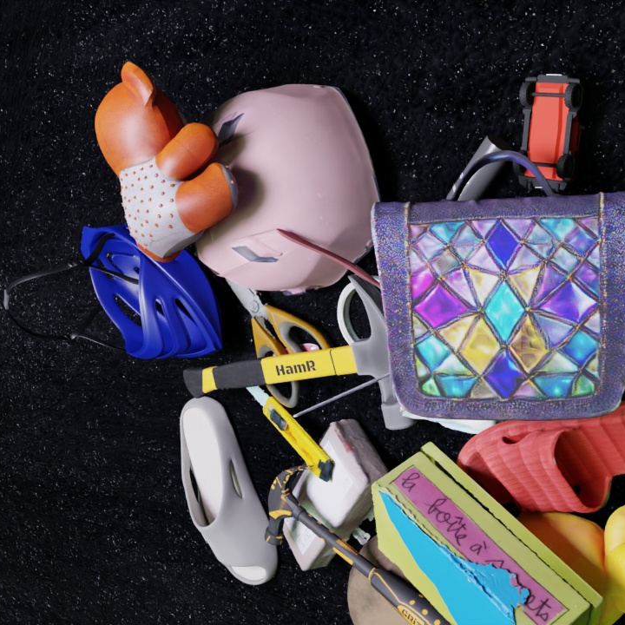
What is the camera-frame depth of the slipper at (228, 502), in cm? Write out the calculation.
Edges: (188, 401), (259, 585)
Physical size across the line of sight ≈ 26.2 cm
Apparent size = √((259 − 188)² + (585 − 401)²) = 197 px
Focal length ≈ 800 px
Distance from the camera = focal length × physical size / apparent size = 800 × 26.2 / 197 = 106.4 cm
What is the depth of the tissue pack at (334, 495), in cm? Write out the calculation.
Edges: (369, 440), (296, 560)
Physical size across the line of sight ≈ 16.7 cm
Apparent size = √((369 − 296)² + (560 − 440)²) = 140 px
Distance from the camera = focal length × physical size / apparent size = 800 × 16.7 / 140 = 95.4 cm
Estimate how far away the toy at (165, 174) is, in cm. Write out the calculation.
Edges: (123, 64), (197, 237)
Physical size across the line of sight ≈ 18.4 cm
Apparent size = √((197 − 123)² + (237 − 64)²) = 188 px
Distance from the camera = focal length × physical size / apparent size = 800 × 18.4 / 188 = 78.3 cm
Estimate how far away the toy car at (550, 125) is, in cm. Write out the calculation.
Edges: (558, 74), (557, 191)
Physical size across the line of sight ≈ 10.3 cm
Apparent size = √((558 − 557)² + (191 − 74)²) = 117 px
Distance from the camera = focal length × physical size / apparent size = 800 × 10.3 / 117 = 70.4 cm
